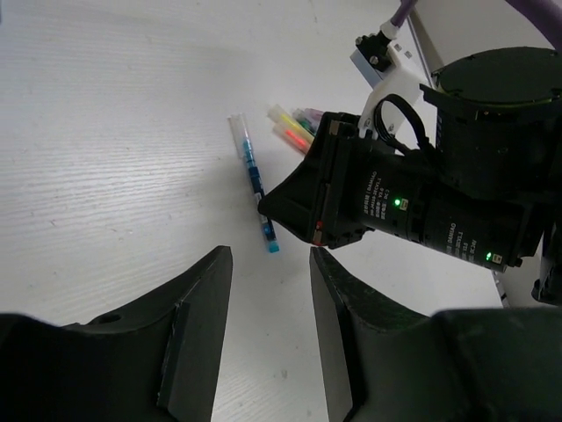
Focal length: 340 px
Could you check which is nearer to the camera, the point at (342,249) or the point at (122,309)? the point at (122,309)
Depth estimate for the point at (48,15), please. 260 mm
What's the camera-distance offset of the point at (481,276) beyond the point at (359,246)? 167 mm
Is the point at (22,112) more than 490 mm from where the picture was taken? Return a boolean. false
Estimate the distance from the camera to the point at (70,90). 258 mm
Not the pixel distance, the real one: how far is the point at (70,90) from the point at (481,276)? 623 mm
